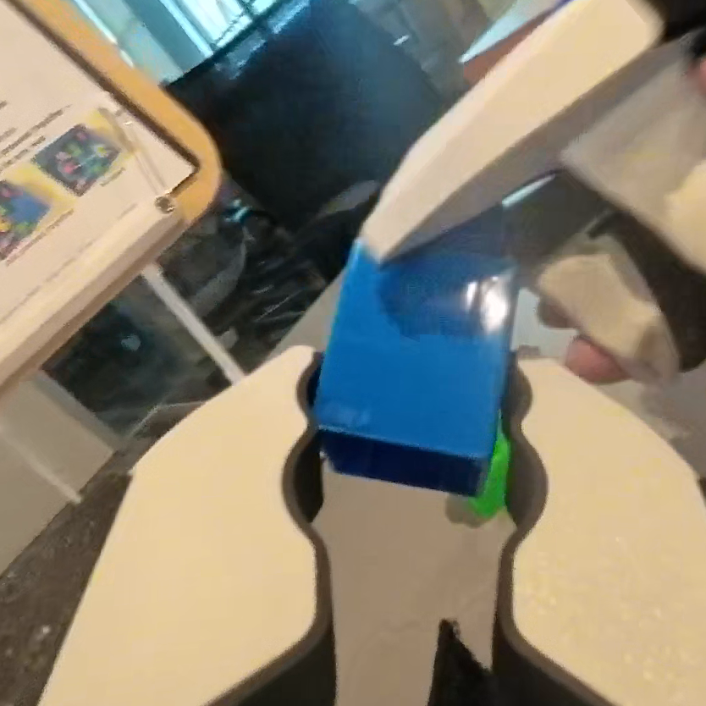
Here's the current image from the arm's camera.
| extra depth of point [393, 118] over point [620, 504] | 128.8 cm |
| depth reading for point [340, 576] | 31.9 cm |
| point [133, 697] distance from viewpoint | 6.5 cm |
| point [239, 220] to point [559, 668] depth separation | 341.5 cm |
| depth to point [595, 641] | 6.7 cm |
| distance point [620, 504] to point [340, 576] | 25.3 cm |
